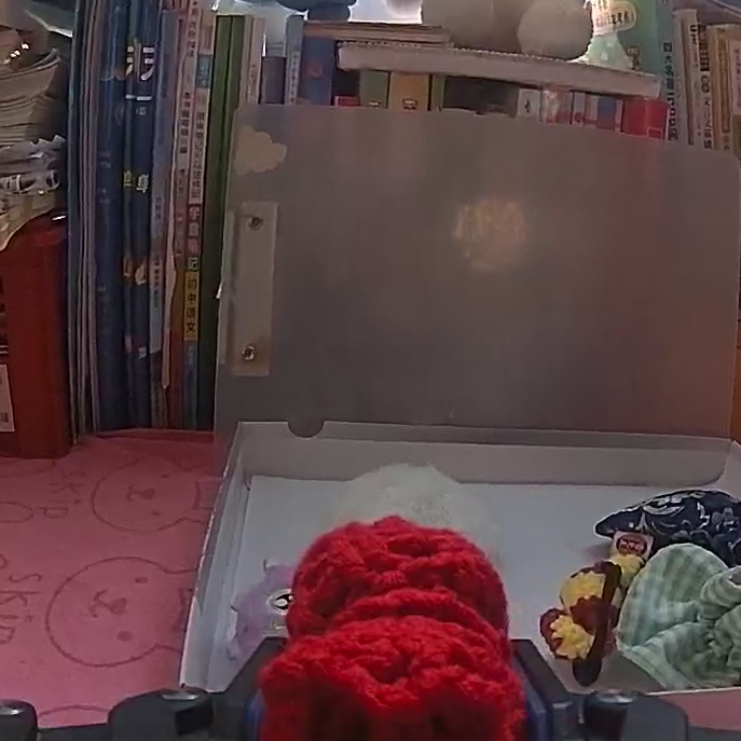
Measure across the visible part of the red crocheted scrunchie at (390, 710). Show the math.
True span ≈ 3.7 cm
Edges: (263, 714), (523, 687)
Span in pixels = √((523 − 263)² + (714 − 687)²) = 261 px
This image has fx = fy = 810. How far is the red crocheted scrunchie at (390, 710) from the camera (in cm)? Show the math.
Distance = focal length × true span / span in pixels = 810 × 3.7 / 261 = 11.5 cm
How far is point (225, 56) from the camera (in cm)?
41.9
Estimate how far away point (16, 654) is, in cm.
29.6
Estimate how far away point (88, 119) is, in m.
0.40
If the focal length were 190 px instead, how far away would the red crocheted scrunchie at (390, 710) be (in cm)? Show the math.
Distance = focal length × true span / span in pixels = 190 × 3.7 / 261 = 2.7 cm
